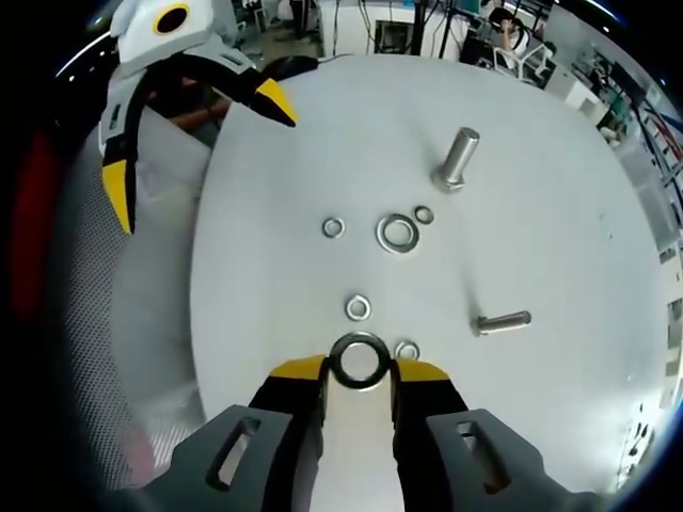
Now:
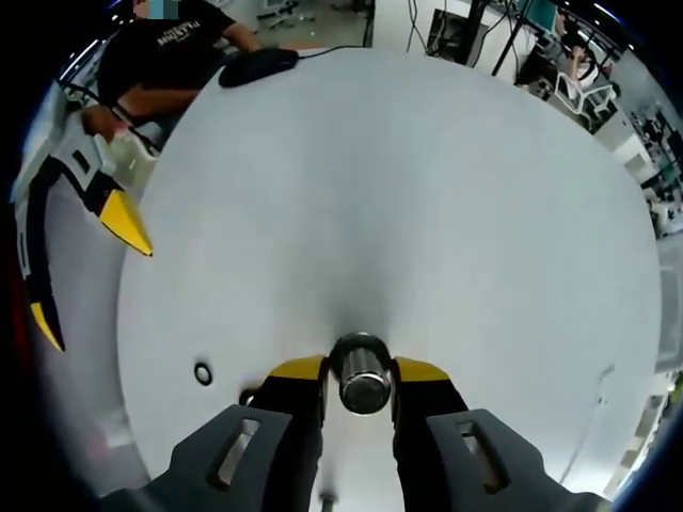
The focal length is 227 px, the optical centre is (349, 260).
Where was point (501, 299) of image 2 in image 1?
[505, 158]
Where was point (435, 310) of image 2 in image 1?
[476, 161]
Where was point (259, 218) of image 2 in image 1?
[355, 132]
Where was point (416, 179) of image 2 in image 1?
[434, 111]
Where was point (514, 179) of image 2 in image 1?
[484, 109]
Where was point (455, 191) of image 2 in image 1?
[456, 115]
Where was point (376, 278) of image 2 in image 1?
[439, 149]
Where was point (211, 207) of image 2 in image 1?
[310, 133]
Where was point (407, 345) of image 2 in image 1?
[473, 177]
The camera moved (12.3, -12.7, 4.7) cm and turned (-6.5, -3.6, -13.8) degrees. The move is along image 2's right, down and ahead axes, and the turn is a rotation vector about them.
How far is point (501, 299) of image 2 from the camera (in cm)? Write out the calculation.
Same point in image 1: (505, 158)
Lens distortion: too large to triangulate
Depth by eye ≈ 14.0 cm
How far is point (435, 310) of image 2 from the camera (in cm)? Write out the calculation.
Same point in image 1: (476, 161)
Lens distortion: too large to triangulate
Depth by eye ≈ 13.9 cm
